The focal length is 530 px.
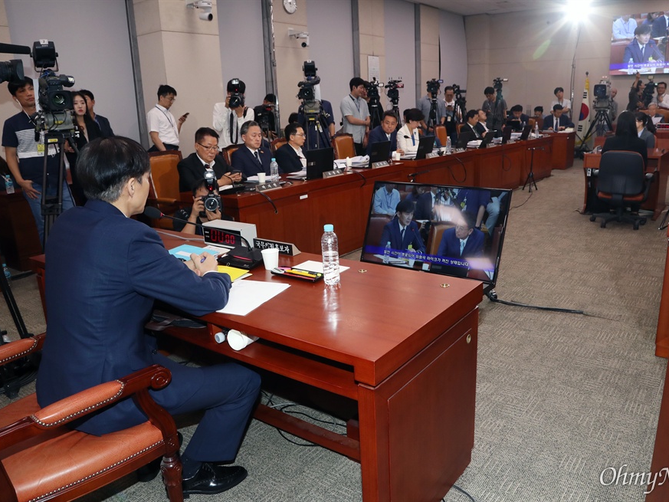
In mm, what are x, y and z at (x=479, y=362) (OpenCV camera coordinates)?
(727, 561, 2655)

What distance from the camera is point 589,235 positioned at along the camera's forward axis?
16.3 ft

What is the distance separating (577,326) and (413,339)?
2031mm

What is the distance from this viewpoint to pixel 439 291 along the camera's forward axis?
1.68 m

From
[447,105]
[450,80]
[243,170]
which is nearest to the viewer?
[243,170]

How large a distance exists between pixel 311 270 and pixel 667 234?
72.1 inches

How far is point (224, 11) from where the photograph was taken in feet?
22.5

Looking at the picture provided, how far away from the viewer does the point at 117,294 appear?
1.44m

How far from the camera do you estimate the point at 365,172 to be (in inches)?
179

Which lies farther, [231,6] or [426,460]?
[231,6]

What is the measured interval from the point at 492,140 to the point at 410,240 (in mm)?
4864

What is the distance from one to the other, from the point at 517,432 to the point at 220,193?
2426 millimetres

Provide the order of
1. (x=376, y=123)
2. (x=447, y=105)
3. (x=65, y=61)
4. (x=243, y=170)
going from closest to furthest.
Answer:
(x=243, y=170)
(x=65, y=61)
(x=376, y=123)
(x=447, y=105)

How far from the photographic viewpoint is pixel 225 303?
1.62 meters

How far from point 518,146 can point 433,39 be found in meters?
4.98

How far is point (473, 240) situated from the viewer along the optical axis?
2.50 m

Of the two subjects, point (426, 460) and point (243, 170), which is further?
point (243, 170)

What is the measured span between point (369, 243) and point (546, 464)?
123 cm

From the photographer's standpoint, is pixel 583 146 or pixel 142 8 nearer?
pixel 142 8

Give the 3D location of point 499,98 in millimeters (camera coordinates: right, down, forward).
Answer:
(2894, -2678, 9285)

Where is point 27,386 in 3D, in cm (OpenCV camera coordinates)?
(-152, 67, 268)

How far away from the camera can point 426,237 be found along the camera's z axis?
8.23 feet

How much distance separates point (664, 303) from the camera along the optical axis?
2.60 metres
